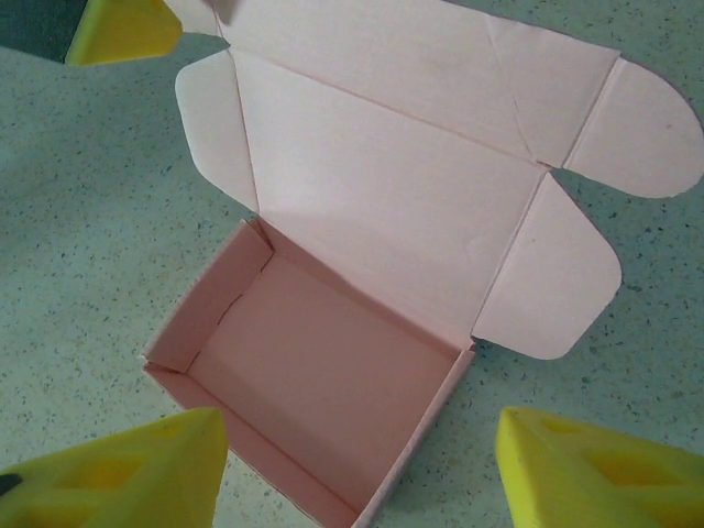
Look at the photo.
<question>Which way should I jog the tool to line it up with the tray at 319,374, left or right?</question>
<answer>left</answer>
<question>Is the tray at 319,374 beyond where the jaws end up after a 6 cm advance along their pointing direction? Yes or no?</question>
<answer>yes</answer>
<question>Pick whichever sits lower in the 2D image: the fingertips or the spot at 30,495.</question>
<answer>the spot at 30,495</answer>
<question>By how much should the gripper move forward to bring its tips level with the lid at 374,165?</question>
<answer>roughly 0.110 m</answer>
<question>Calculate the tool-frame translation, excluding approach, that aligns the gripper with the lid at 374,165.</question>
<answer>right: 0.007 m, up: 0.032 m</answer>
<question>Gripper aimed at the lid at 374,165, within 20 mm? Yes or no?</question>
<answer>no</answer>
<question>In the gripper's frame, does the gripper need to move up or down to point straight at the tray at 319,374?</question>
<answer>down</answer>
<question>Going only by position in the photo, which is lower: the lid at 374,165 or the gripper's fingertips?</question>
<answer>the gripper's fingertips</answer>
